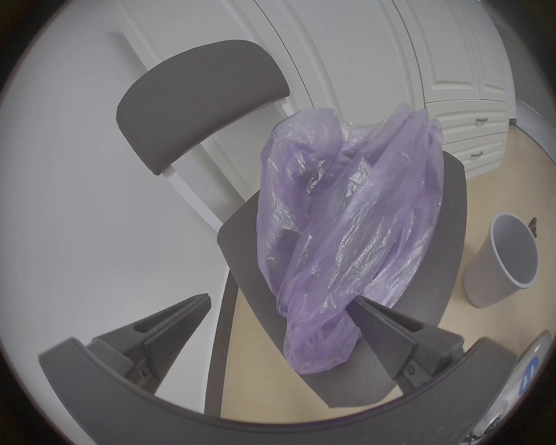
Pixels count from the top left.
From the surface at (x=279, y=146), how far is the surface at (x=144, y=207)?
54.4 cm
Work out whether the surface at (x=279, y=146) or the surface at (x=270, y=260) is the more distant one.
the surface at (x=279, y=146)
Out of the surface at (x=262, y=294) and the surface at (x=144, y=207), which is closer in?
the surface at (x=262, y=294)
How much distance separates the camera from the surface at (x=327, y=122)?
16.9 cm
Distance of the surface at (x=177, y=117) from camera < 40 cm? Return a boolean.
true
